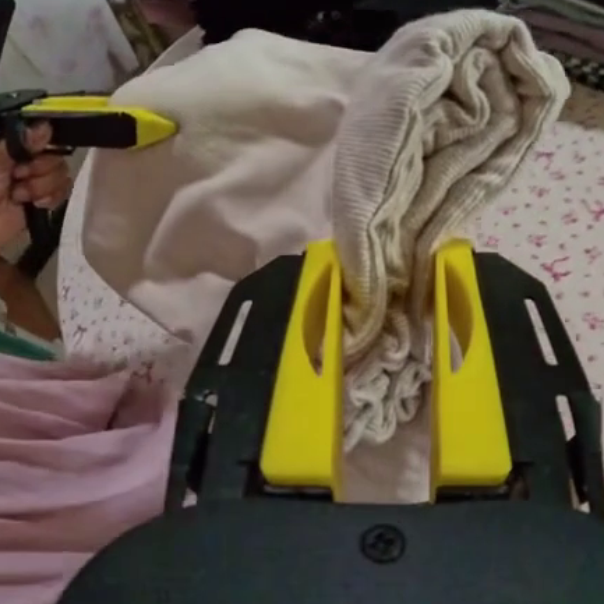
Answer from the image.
Q: hey which is further back, the surface at (242, 477) or the surface at (527, 207)
Answer in a sentence.
A: The surface at (527, 207) is farther.
Q: The surface at (555, 144) and the surface at (168, 23): which one is nearer to the camera? Answer in a sentence.
A: Pretty sure it's the surface at (555, 144).
Q: i need the depth for the surface at (594, 321)
Answer in a sentence.
A: The surface at (594, 321) sits about 15.0 in away.
Q: how far between the surface at (596, 35) and the surface at (555, 144)
Answer in a sentence.
A: That's roughly 8.8 in.
Q: is the surface at (596, 35) closer than 40 in to the camera
A: yes
Q: What distance is the surface at (518, 194) from the camera at? Tell me briefly.
A: Depth: 18.7 in.
